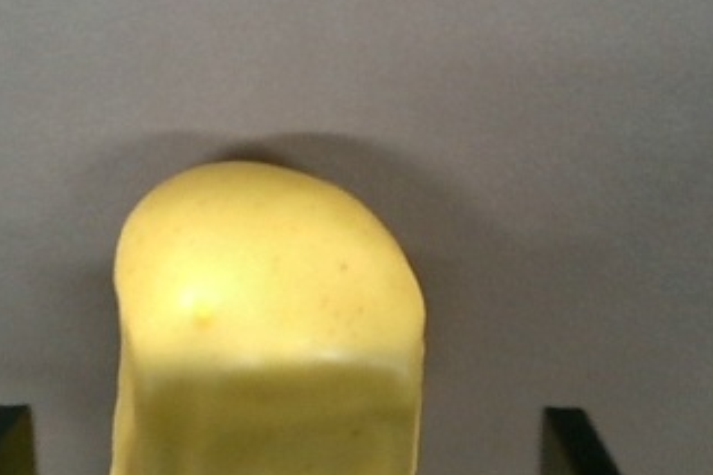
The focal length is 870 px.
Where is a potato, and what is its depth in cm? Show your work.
Location: (270, 296)
Opposite edges: (117, 400), (417, 407)
Apparent size = sqrt((417 - 117)^2 + (407 - 400)^2) = 300 px
Real size ≈ 5.1 cm
Distance from the camera = focal length * real size / apparent size = 870 * 5.1 / 300 = 14.8 cm
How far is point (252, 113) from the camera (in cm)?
15.4
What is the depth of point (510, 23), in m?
0.15
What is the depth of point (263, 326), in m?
0.13
